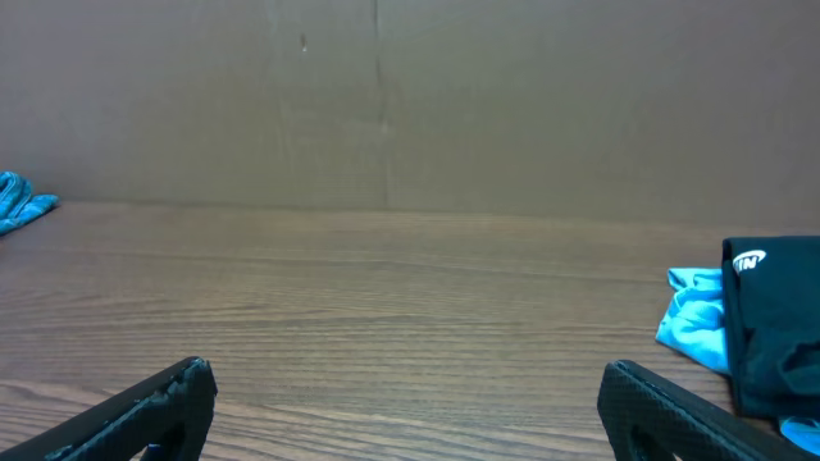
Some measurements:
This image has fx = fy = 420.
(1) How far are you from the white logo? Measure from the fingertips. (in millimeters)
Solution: 389
